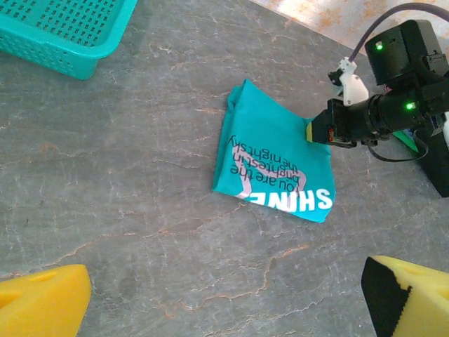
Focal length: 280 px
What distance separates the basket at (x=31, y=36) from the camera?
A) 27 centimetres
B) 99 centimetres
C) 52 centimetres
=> A)
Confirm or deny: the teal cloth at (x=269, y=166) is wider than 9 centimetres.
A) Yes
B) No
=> A)
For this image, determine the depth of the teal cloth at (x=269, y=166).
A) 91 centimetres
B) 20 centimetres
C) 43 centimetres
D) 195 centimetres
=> C)
